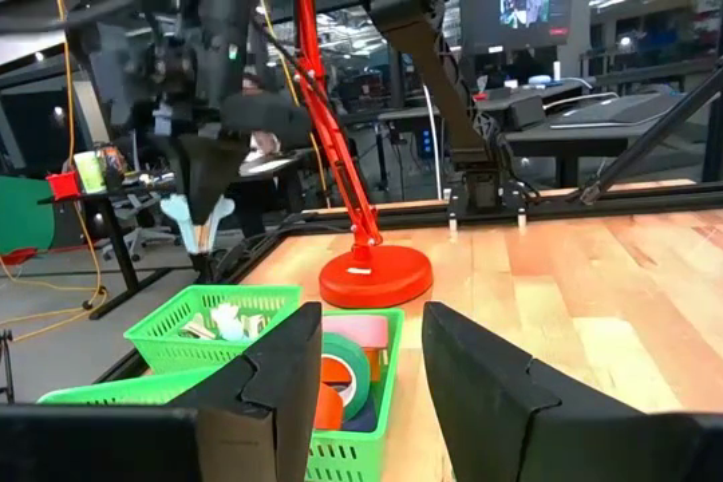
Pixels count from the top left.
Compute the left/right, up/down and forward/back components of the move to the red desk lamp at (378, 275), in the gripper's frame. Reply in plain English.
Go 1.9 inches to the right, 6.5 inches down and 15.8 inches forward.
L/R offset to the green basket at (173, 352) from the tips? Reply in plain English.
6.4 inches to the left or so.
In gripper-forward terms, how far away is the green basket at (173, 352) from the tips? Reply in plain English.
That'd be 10.3 inches.
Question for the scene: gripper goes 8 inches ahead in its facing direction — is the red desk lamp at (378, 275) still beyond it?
yes
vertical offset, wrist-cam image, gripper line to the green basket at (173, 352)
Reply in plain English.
That's 7.3 inches down, gripper frame.
